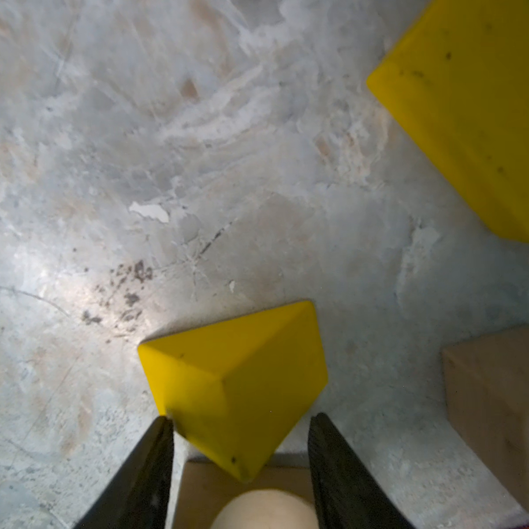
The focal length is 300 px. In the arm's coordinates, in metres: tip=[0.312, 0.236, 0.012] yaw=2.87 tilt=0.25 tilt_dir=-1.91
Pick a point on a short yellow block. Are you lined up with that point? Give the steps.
Short yellow block: at (236, 375)
Spot straight below the gripper: (233, 413)
Error right in the image ~ 0.000 m
Error up in the image ~ 0.028 m
Image right, in the arm's axes = (cos(yaw), sin(yaw)) = (cos(2.87), sin(2.87)) = (-0.963, 0.268)
Image up, in the arm's axes = (-sin(yaw), cos(yaw)) = (-0.268, -0.963)
Move = error right * image right + error up * image up = 0.000 * (-0.963, 0.268) + 0.028 * (-0.268, -0.963) = (-0.008, -0.027) m
Goal = tip + move = (0.312, 0.236) + (-0.008, -0.027) = (0.304, 0.209) m
Length of the move = sqrt((-0.008)**2 + (-0.027)**2) = 0.028 m
Lined up (within 0.02 m)? 0.028 >= 0.02, so no
